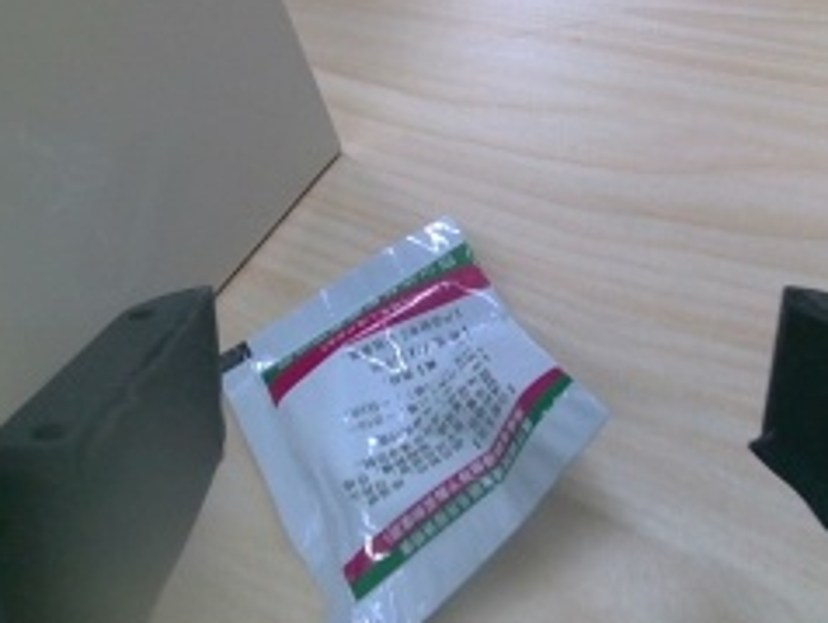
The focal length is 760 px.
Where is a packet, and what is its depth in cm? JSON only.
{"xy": [419, 426], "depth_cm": 17.0}
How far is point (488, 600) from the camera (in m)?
0.15
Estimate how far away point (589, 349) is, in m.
0.18
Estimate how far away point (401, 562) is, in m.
0.15
